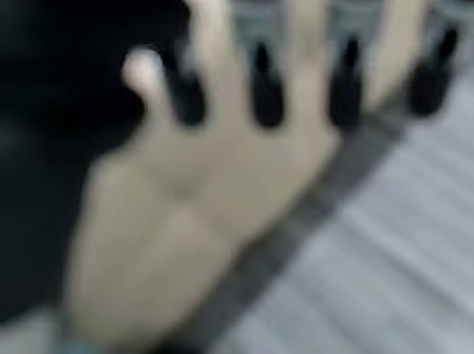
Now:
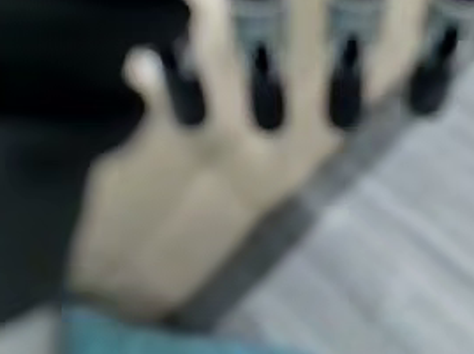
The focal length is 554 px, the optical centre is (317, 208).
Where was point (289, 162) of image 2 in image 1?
[267, 194]
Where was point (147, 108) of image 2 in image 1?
on the gripper
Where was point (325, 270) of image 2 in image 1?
[307, 295]
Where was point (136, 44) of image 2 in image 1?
on the gripper
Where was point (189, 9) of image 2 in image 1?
on the gripper
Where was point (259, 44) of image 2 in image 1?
on the gripper
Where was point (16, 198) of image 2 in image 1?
on the gripper
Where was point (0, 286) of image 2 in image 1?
on the gripper
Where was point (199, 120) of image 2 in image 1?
on the gripper
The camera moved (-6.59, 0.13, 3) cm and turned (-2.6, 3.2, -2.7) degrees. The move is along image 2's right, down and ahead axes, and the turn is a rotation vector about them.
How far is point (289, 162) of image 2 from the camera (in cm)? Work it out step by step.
In image 1: (267, 194)
Lens distortion: small
With the camera's turn undone = (267, 194) rotated by (2.6, -3.2, 2.7) degrees = (237, 166)
Disparity in x = 237 - 289 = -52 px
Pixels from centre = 237 - 317 = -80 px
Depth = (focal length * move right - pixels from centre * move ahead) / disparity = (554 * (-6.59) - (-80) * 3) / (-52) = (-3650.86 - (-240)) / (-52) = -3410.86 / (-52) = 65.6 cm
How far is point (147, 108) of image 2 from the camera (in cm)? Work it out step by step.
In image 1: it moves with the camera, so can't triangulate
Estimated depth ≈ 8.6 cm
